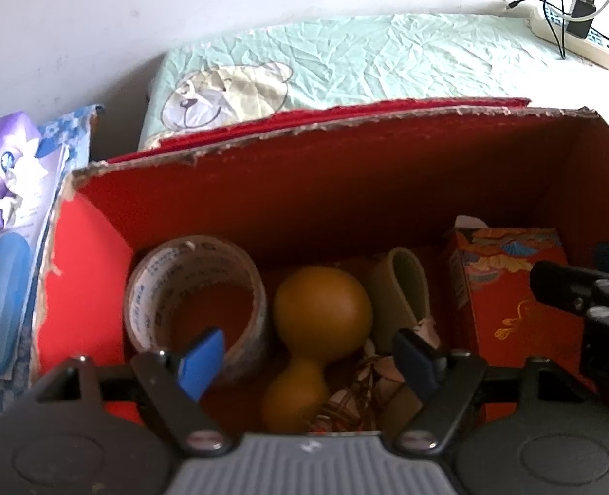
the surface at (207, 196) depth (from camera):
17.3 centimeters
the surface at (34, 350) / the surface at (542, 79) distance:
55.6 centimeters
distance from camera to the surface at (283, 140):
14.9 centimeters
